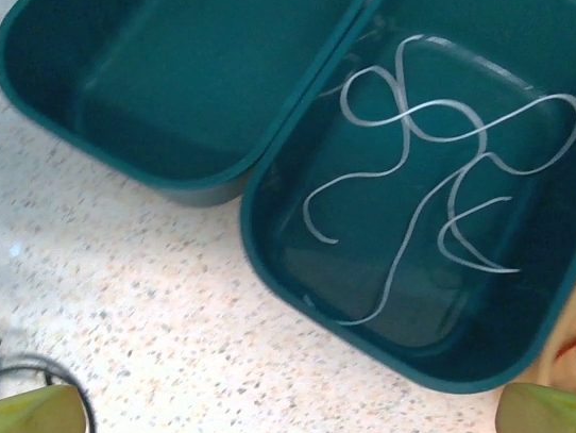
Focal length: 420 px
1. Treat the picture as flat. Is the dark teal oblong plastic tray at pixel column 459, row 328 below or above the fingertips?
above
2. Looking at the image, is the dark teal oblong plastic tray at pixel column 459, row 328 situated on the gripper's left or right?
right
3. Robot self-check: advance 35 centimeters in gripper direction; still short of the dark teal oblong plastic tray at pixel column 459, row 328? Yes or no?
no
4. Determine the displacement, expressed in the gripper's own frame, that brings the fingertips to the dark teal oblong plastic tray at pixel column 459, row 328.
right: 10.6 centimeters / down: 8.2 centimeters / forward: 14.0 centimeters
